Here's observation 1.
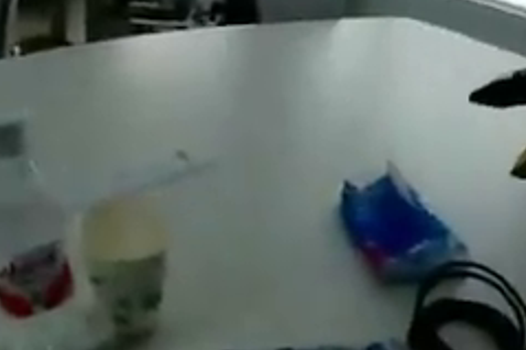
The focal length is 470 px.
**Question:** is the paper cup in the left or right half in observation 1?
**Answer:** left

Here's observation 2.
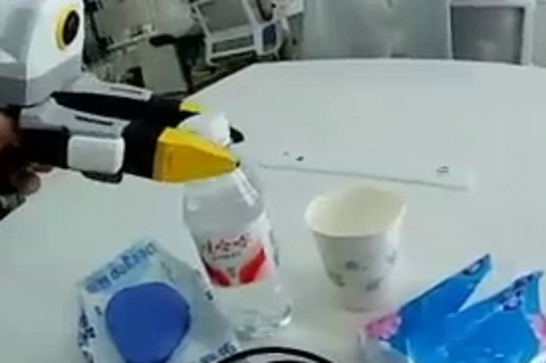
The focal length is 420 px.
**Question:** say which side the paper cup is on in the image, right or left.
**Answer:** right

